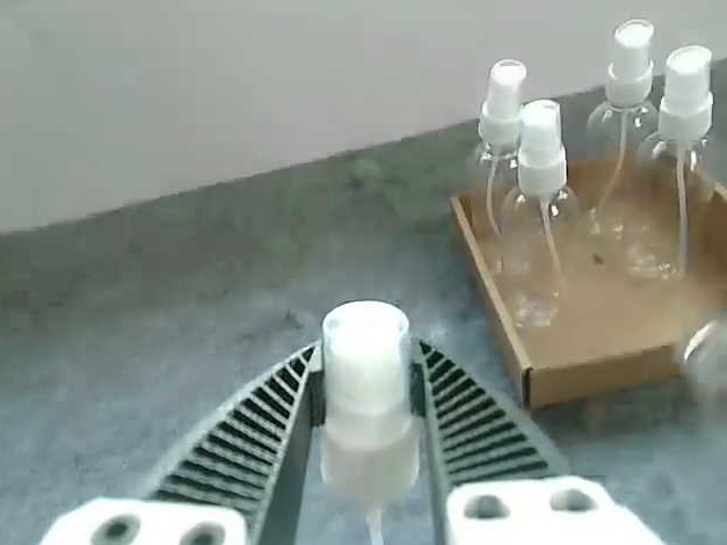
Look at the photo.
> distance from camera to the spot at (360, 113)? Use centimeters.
The spot at (360, 113) appears at a camera distance of 49.2 centimeters.
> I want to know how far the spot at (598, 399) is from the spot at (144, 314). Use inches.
Straight-line distance, the spot at (598, 399) to the spot at (144, 314): 12.5 inches.
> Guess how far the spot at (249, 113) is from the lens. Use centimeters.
The z-distance from the camera to the spot at (249, 113) is 48.2 centimeters.
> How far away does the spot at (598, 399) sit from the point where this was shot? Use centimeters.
The estimated depth of the spot at (598, 399) from the camera is 28.0 centimeters.
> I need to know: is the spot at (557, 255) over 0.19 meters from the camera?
yes
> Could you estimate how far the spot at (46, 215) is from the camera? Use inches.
Measured from the camera, the spot at (46, 215) is 21.2 inches away.
